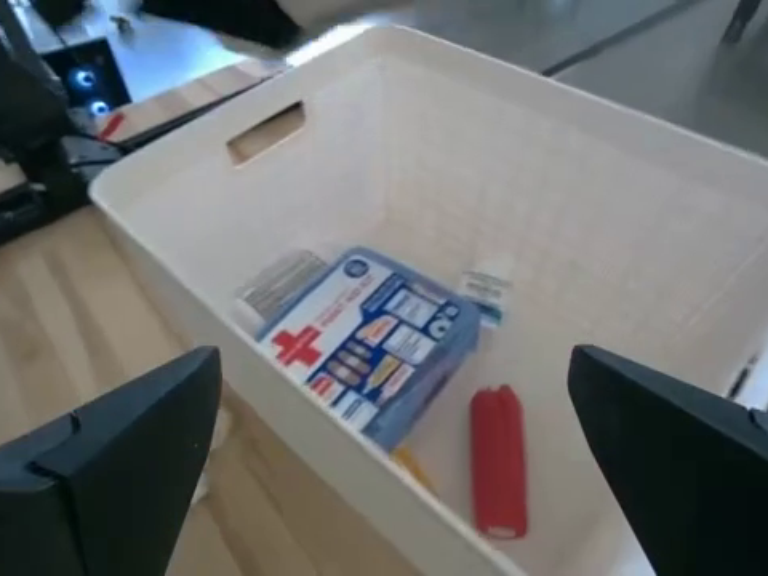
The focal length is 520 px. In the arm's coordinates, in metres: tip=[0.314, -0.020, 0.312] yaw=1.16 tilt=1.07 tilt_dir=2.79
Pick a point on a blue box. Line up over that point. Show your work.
Blue box: pixel (372, 338)
Going straight down, the gripper lands: below the picture
Error right in the picture ~ -0.027 m
Error up in the picture ~ 0.173 m
Picture right, in the arm's axes = (cos(yaw), sin(yaw)) = (cos(1.16), sin(1.16)) = (0.399, 0.917)
Picture up, in the arm's axes = (-sin(yaw), cos(yaw)) = (-0.917, 0.399)
Move = error right * picture right + error up * picture up = -0.027 * (0.399, 0.917) + 0.173 * (-0.917, 0.399) = (-0.169, 0.044) m
Target = tip + move = (0.314, -0.020) + (-0.169, 0.044) = (0.145, 0.024) m
Distance to move = sqrt((-0.169)**2 + 0.044**2) = 0.175 m
Lined up before the move (within 0.02 m)? 0.175 >= 0.02, so no
